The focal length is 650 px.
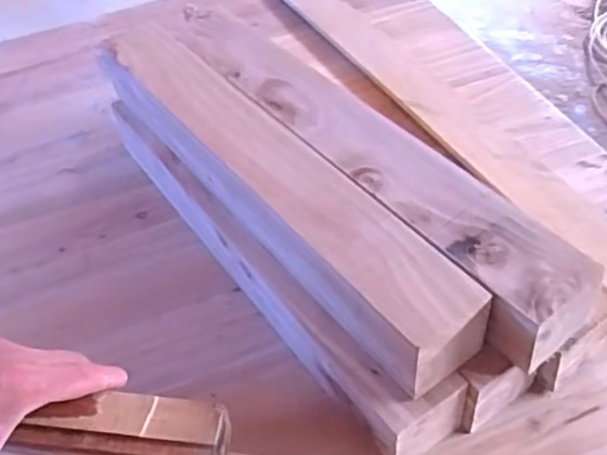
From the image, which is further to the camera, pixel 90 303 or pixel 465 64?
pixel 465 64

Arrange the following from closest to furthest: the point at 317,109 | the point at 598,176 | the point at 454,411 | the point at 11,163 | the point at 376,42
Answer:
the point at 454,411, the point at 317,109, the point at 598,176, the point at 11,163, the point at 376,42

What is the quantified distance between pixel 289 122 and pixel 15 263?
0.284 m

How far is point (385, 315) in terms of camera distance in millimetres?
375

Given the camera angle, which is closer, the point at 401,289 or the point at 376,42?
the point at 401,289

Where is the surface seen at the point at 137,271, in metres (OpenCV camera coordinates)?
(-0.145, 0.038, 0.574)

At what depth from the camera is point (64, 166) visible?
2.222 ft

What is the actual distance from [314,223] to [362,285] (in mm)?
61

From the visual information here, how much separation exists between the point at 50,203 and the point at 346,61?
362 mm

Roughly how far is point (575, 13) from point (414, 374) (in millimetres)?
1679

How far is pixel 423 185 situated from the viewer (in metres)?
0.442

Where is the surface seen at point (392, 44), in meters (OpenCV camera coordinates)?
(0.106, -0.217, 0.780)

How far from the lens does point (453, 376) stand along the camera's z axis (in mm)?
408

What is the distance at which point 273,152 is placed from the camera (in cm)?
48.5

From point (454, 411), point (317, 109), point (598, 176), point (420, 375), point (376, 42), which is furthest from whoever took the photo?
point (376, 42)

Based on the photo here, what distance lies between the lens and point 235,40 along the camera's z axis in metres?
0.606

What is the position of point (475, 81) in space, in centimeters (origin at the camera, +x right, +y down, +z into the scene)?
(18.9, -16.0, 72.1)

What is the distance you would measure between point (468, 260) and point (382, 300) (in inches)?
2.40

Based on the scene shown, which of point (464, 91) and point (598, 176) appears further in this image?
point (464, 91)

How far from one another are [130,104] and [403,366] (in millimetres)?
364

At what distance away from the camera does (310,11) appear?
2.822ft

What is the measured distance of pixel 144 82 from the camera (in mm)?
566

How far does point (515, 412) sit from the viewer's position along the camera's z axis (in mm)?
450
